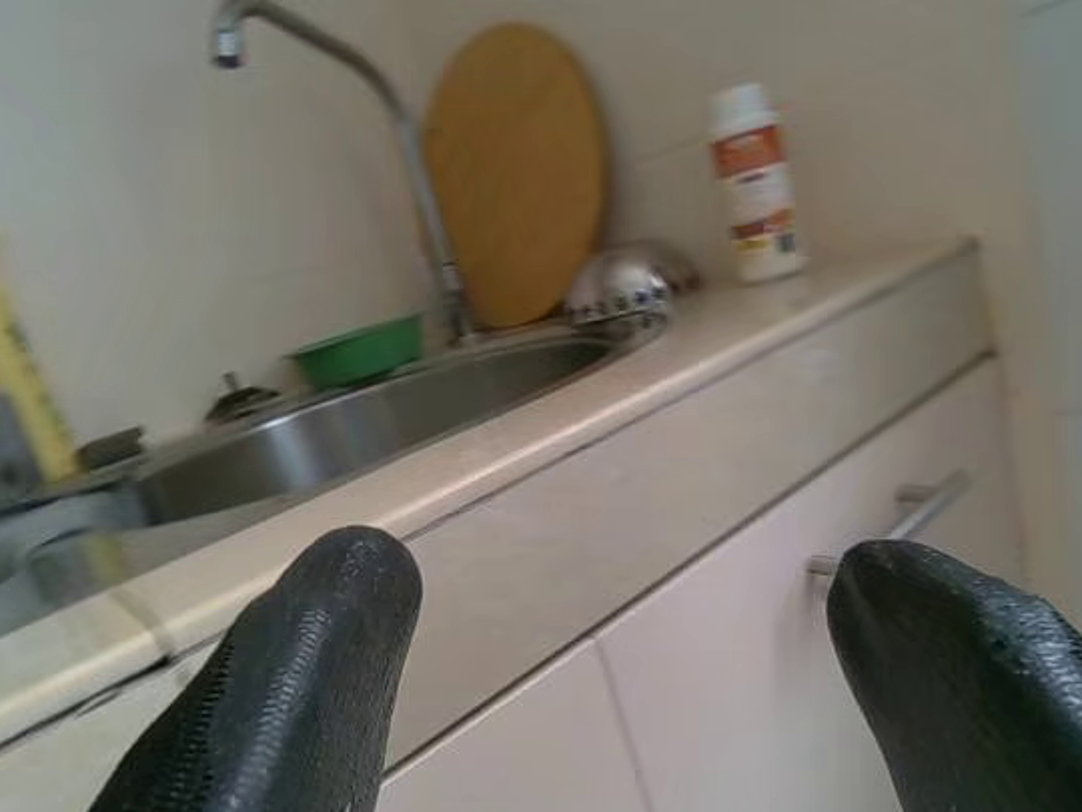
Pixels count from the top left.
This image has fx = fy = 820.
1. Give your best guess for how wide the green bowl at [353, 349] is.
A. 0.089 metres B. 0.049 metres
B
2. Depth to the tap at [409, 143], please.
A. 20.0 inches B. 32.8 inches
B
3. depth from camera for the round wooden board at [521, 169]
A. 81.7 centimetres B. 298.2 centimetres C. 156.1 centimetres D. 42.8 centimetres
A
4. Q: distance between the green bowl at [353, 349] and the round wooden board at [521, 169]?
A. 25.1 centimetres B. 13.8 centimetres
A
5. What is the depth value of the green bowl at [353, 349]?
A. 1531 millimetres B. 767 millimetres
B
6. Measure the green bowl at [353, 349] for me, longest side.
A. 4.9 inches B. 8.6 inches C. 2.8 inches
A
